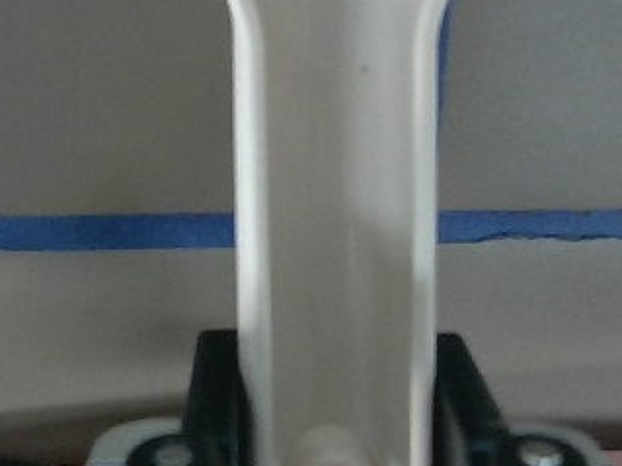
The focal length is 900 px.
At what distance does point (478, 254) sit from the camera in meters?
0.238

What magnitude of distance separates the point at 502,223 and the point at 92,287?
0.106 m

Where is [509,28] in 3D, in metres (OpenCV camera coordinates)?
(0.048, -0.050, 0.221)

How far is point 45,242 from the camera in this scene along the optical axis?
219 mm

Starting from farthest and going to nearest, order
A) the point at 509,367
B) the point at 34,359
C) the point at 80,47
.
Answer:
the point at 509,367
the point at 34,359
the point at 80,47

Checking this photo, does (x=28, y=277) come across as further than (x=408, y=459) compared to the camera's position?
Yes

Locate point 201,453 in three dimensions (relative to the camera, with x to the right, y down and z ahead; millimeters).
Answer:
(-13, 27, 110)

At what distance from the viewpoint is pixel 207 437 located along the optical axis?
0.373 ft

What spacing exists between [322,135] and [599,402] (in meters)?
0.153

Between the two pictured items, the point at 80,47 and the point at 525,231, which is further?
the point at 525,231

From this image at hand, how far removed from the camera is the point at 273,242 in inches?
5.53

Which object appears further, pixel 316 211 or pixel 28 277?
pixel 28 277

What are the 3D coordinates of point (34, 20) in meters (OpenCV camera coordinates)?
(-0.064, -0.049, 0.203)

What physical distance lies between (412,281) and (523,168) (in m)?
0.103

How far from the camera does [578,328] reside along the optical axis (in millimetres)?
249

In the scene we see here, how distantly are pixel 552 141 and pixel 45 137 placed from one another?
12.6 centimetres

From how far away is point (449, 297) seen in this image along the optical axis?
9.46 inches

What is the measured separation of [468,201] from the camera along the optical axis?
0.765 ft

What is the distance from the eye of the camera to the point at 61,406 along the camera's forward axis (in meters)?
0.233

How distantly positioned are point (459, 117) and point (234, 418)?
119 millimetres

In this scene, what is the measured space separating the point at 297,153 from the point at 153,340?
0.107 m

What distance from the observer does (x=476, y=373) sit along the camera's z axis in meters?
0.140

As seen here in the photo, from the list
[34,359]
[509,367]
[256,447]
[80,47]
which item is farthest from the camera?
[509,367]
